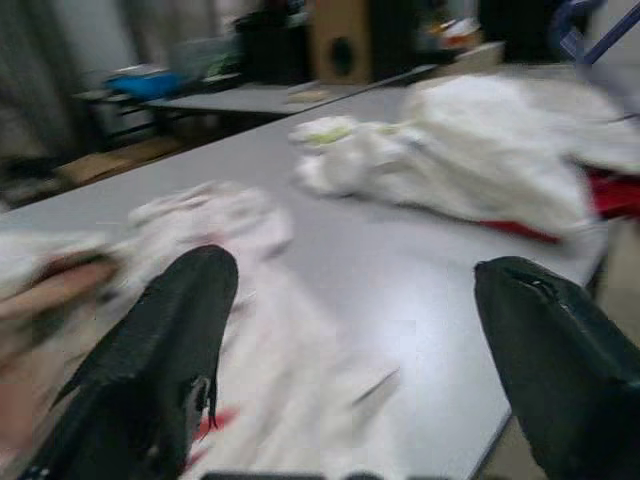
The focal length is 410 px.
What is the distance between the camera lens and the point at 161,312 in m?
0.07

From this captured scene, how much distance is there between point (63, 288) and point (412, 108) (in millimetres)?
460

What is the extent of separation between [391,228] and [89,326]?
0.30 metres

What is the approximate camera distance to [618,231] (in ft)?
1.33

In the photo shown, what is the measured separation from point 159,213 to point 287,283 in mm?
249

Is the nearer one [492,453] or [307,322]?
[492,453]

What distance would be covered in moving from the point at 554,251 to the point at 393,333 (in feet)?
0.61

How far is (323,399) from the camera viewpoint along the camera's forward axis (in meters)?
0.23

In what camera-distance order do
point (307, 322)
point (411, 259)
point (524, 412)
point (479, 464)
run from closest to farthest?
point (524, 412) → point (479, 464) → point (307, 322) → point (411, 259)

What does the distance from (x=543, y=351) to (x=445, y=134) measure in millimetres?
428

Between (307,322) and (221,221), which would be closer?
(307,322)

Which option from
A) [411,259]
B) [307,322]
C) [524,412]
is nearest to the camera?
[524,412]

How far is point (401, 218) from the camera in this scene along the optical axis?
0.46 m

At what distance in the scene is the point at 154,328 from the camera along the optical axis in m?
0.06

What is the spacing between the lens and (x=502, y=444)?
0.22m

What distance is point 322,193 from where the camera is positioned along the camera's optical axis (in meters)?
0.54

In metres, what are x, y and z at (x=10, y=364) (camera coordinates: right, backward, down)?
(-0.184, -0.236, 0.071)

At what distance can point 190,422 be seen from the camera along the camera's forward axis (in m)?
0.07

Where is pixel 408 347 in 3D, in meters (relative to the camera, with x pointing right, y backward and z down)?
(0.058, -0.286, 0.074)

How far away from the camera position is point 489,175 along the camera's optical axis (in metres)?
0.41

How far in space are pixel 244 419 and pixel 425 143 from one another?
0.36 m

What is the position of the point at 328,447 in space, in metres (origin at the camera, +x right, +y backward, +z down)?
(0.002, -0.210, 0.106)
